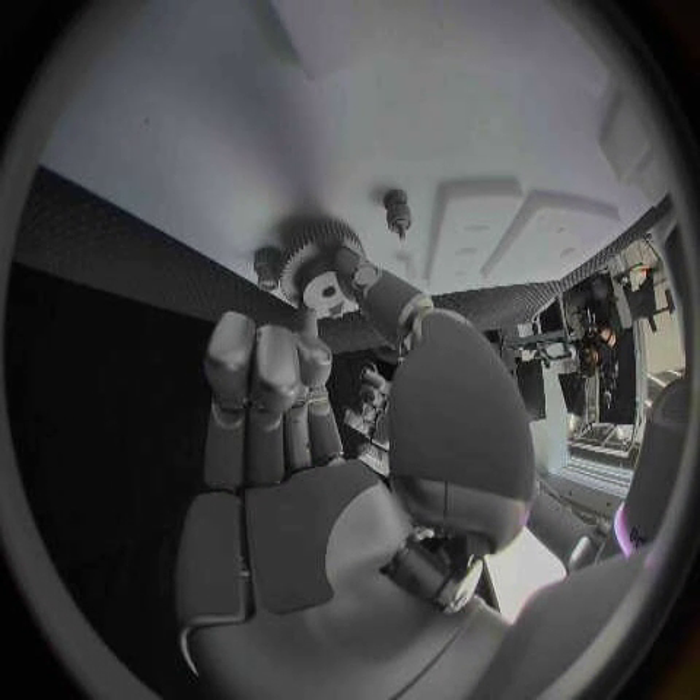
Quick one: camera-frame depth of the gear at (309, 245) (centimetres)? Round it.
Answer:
approx. 11 centimetres
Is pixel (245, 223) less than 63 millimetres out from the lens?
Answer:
no
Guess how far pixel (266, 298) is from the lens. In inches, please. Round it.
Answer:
approx. 9 inches
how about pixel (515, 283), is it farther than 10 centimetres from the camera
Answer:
yes
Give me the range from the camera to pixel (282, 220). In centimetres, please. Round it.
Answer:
approx. 11 centimetres
